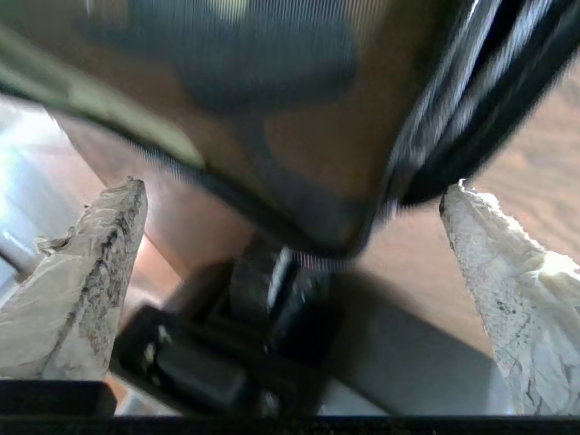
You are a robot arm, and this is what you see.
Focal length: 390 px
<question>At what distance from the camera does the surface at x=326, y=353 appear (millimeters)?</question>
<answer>422mm.</answer>
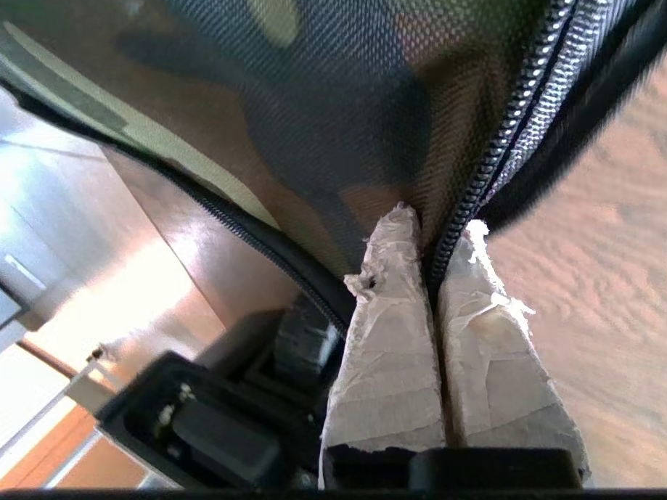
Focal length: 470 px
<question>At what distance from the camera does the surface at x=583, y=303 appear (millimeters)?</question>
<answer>344mm.</answer>
